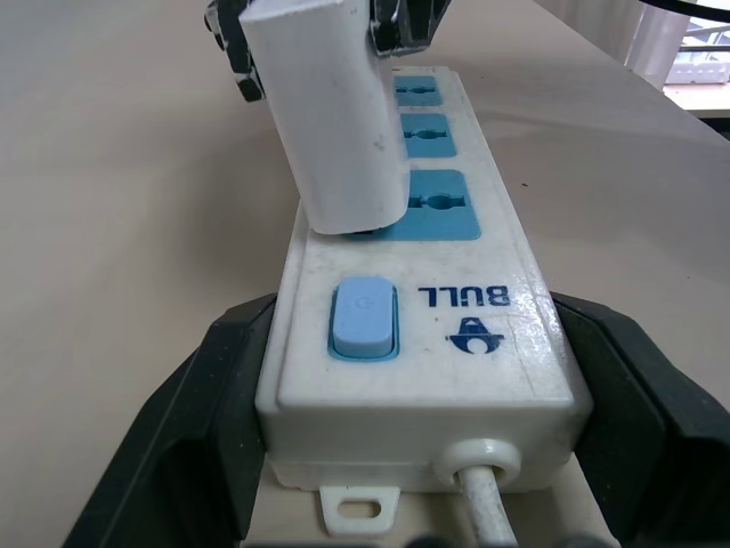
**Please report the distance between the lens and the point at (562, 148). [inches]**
8.0 inches

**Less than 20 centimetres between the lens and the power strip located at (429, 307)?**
Yes

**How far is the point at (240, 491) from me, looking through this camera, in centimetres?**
6.8 centimetres

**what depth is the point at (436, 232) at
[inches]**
4.1 inches

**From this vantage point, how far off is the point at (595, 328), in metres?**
0.077 metres

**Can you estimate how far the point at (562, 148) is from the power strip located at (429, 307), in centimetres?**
15.2 centimetres

